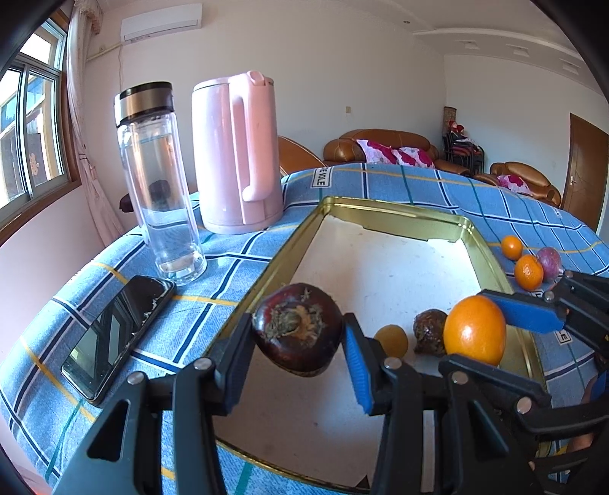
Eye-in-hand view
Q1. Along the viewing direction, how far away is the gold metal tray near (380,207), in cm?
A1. 27.7 cm from the camera.

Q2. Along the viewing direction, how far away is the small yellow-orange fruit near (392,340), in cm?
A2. 13.5 cm from the camera.

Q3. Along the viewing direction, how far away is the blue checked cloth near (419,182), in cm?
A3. 37.3 cm from the camera.

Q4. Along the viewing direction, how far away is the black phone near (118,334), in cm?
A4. 16.1 cm from the camera.

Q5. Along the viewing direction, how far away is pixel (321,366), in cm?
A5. 10.0 cm from the camera.

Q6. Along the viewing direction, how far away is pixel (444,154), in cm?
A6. 327.4 cm from the camera.

